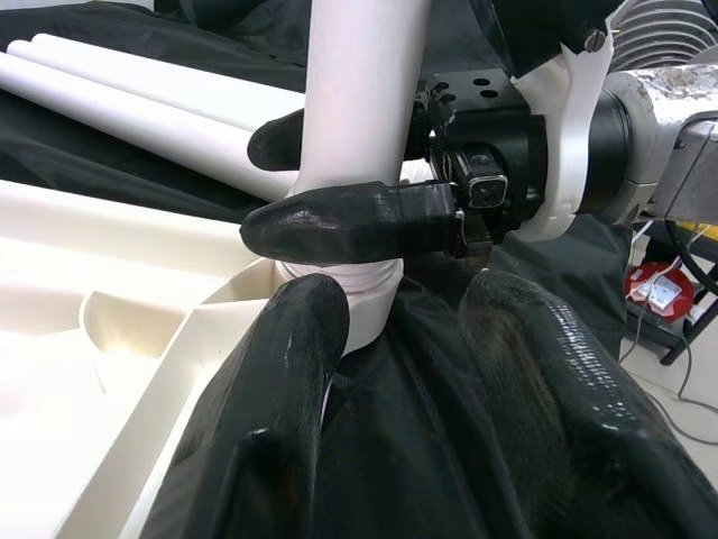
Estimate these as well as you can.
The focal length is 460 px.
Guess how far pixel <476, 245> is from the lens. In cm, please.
14.9 cm
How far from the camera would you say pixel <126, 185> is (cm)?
26.7 cm
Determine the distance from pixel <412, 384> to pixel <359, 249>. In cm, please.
7.4 cm
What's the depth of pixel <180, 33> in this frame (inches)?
21.5 in
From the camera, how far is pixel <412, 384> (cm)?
18.8 cm
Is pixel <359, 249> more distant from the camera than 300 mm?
no
